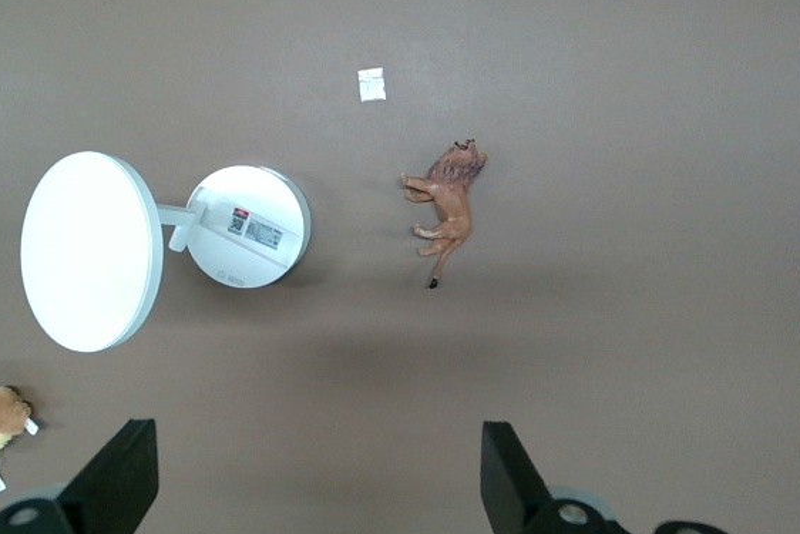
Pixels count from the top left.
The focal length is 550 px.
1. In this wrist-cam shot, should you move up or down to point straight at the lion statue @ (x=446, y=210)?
Up
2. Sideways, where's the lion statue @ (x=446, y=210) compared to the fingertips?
94 mm to the right
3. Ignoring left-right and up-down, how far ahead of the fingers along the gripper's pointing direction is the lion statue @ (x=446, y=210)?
Approx. 361 mm
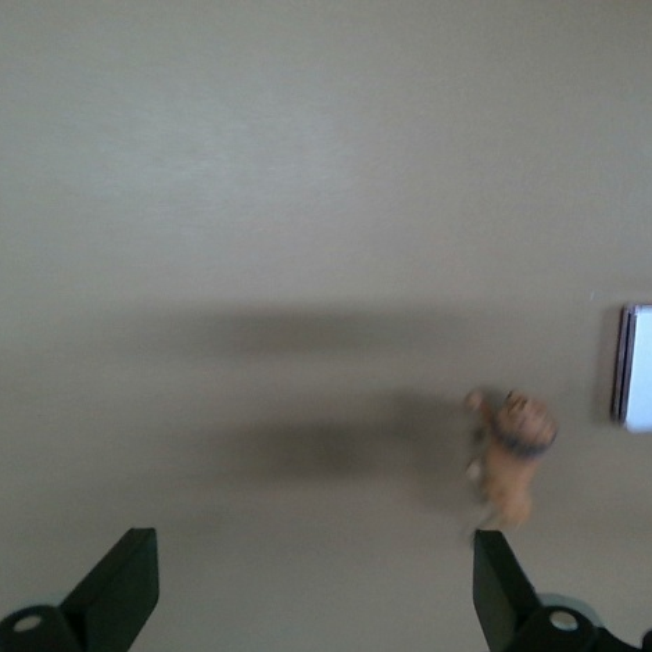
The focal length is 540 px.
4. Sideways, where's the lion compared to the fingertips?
108 mm to the right
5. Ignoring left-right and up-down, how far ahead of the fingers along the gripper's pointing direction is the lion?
Approx. 166 mm
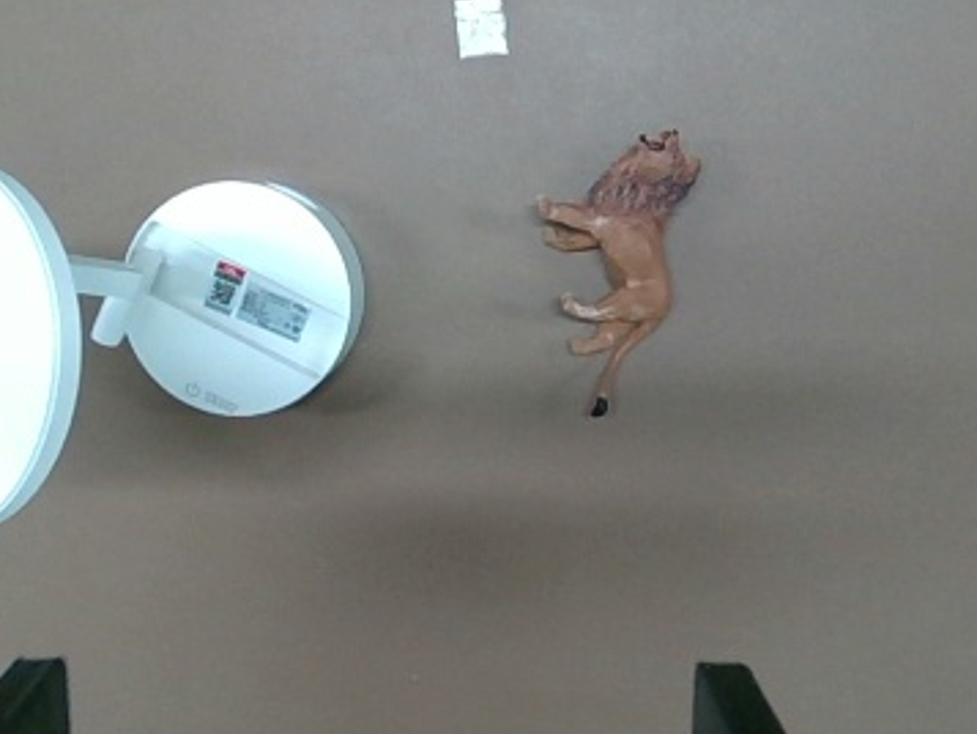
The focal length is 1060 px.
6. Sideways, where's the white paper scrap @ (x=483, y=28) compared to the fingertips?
25 mm to the right
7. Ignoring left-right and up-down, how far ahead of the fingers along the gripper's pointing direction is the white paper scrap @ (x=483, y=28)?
Approx. 385 mm
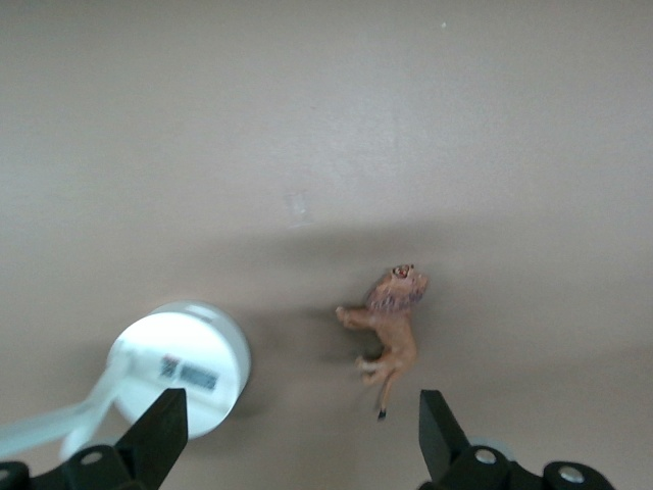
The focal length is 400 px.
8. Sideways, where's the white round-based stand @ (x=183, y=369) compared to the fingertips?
120 mm to the left
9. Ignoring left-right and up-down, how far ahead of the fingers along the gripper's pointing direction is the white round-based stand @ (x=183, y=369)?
Approx. 181 mm
